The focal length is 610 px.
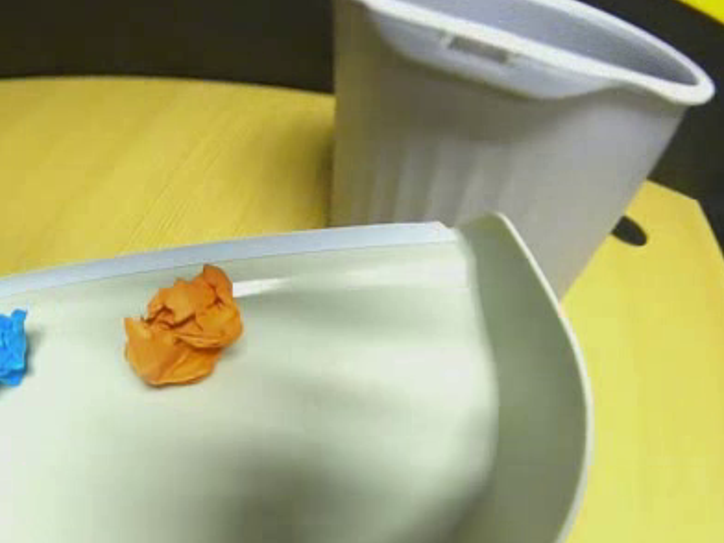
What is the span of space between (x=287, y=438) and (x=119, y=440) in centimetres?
5.1

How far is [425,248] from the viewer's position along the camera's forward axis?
20.2cm

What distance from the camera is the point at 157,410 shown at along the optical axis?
165 mm

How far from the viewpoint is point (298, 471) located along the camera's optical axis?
6.18 inches

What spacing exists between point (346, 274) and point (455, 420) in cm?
6.4

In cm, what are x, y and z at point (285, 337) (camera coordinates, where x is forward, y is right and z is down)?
(18.3, -2.4, 2.3)

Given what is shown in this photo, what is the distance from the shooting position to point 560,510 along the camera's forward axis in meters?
0.12

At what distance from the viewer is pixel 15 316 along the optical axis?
16.9cm

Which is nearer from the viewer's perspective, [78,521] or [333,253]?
[78,521]

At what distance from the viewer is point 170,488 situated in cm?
14.9

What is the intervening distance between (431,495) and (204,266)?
0.10 m

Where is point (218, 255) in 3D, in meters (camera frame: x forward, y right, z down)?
(0.189, -0.046, -0.006)

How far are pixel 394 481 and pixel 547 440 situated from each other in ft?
0.15

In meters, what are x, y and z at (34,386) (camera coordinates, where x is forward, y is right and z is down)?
(0.164, -0.104, 0.039)

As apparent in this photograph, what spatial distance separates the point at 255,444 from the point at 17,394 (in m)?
0.08

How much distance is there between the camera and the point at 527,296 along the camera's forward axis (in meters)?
0.17

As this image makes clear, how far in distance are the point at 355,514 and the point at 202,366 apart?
68 millimetres

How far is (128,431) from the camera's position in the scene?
159 millimetres

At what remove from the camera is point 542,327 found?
0.17 m
